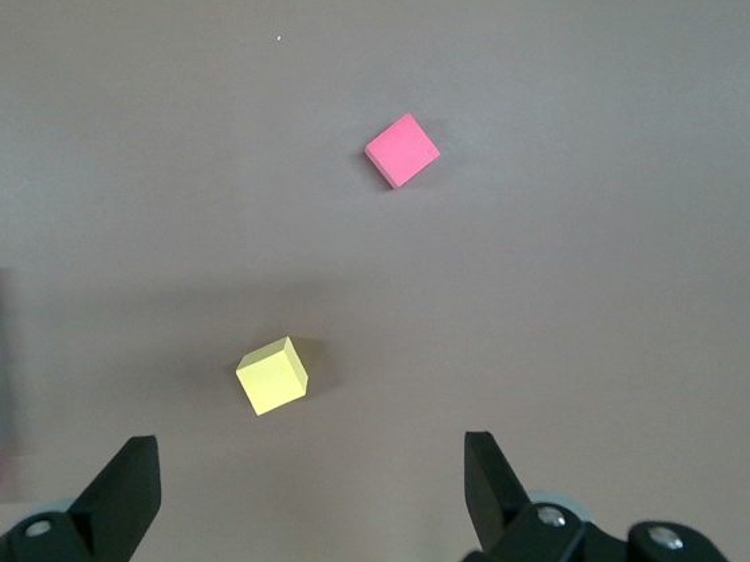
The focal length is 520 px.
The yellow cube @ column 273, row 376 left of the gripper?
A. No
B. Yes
B
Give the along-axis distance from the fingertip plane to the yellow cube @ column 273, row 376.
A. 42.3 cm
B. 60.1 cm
A
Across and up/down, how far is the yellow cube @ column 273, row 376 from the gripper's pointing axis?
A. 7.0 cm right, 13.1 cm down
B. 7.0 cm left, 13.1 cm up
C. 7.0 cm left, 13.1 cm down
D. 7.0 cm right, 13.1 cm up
C
